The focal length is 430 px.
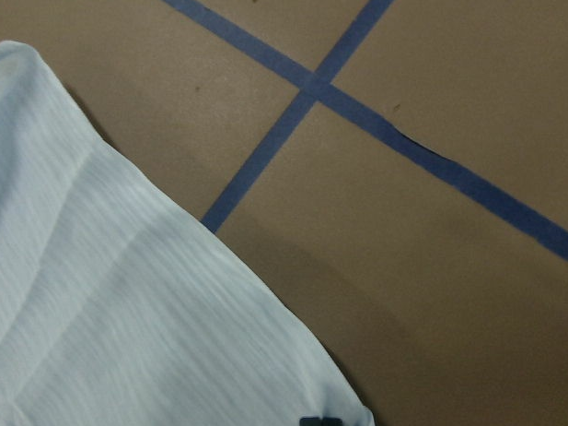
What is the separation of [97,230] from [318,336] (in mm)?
118

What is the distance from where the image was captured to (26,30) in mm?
261

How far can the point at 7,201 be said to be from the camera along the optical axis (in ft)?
0.746

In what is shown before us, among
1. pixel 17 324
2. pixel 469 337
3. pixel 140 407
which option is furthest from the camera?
pixel 17 324

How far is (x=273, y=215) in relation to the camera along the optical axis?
19.5 centimetres

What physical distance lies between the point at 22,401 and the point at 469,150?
23.6 cm

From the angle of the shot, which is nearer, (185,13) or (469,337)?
(469,337)

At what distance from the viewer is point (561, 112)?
17.2 centimetres

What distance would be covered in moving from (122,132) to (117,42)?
0.182 feet

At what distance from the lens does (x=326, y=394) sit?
168mm

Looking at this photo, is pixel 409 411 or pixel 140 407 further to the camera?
pixel 140 407

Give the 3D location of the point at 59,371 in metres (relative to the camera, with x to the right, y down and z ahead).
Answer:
(-0.107, 0.075, 0.202)

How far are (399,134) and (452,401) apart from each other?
11.0 centimetres

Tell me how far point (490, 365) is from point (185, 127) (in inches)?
6.80

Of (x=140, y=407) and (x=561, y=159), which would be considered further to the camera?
(x=140, y=407)

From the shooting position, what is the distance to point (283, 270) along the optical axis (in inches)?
7.44

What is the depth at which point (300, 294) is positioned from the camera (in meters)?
0.185

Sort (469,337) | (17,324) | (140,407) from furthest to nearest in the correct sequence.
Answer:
1. (17,324)
2. (140,407)
3. (469,337)

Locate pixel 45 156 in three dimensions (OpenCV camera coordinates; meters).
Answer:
(-0.126, -0.030, 0.226)

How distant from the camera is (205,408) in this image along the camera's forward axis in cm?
18.3

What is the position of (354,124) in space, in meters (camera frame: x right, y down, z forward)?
(0.032, -0.041, 0.194)

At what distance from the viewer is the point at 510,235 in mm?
168
